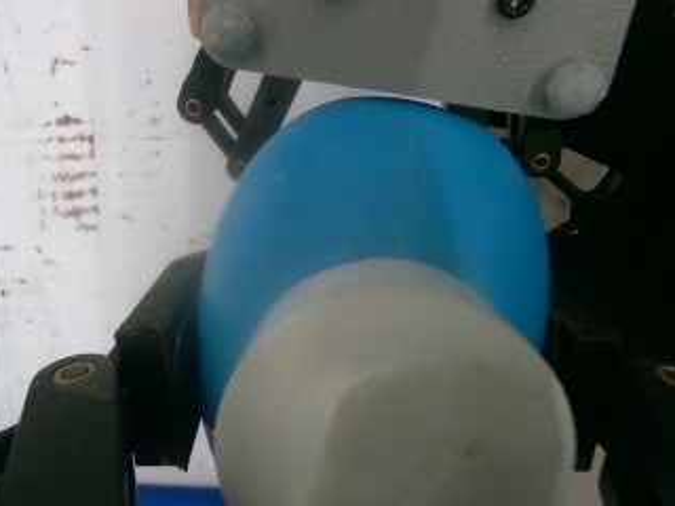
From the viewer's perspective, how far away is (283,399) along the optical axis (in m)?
0.053

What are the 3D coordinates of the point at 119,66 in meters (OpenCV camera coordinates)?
(-0.135, -0.115, 0.272)

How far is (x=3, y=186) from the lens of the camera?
0.278 meters

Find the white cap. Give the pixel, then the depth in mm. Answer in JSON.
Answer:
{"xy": [397, 397], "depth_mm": 51}

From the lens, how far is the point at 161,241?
0.963 feet

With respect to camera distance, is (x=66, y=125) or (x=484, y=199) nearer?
(x=484, y=199)

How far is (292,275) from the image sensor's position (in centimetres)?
7.2

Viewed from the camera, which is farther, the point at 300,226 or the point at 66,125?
the point at 66,125

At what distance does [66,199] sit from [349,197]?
0.275 m

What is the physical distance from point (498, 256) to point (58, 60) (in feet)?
0.982

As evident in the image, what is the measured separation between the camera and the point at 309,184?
7.6 centimetres

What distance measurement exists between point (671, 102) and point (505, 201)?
16.55 inches

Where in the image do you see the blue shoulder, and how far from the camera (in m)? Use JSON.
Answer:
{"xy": [380, 211], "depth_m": 0.074}

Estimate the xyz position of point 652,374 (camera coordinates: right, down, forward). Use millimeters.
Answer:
(46, 18, 71)

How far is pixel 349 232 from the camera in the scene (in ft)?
0.239

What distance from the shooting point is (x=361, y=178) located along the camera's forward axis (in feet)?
0.250

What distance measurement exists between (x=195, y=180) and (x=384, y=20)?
0.230 metres

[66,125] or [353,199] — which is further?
[66,125]

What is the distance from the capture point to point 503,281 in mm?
77
